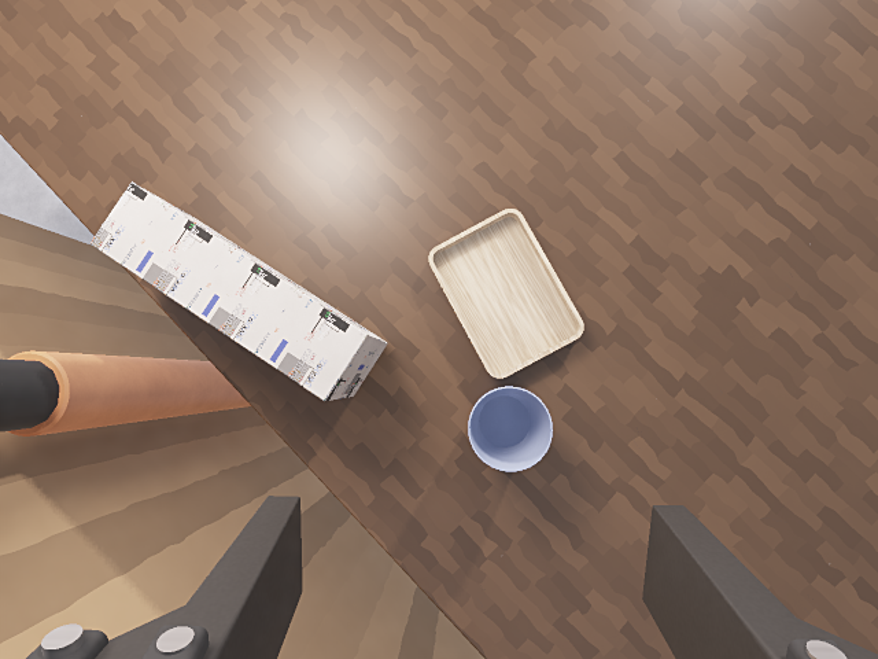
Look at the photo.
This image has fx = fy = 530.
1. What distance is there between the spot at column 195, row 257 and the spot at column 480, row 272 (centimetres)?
27 cm
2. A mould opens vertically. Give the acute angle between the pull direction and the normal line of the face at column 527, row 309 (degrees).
0 deg
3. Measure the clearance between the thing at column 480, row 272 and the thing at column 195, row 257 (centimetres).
8 cm
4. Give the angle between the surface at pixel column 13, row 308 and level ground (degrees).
90 deg
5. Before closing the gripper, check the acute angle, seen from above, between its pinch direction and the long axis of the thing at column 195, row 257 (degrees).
31 deg
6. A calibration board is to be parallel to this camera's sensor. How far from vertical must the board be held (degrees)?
84 deg
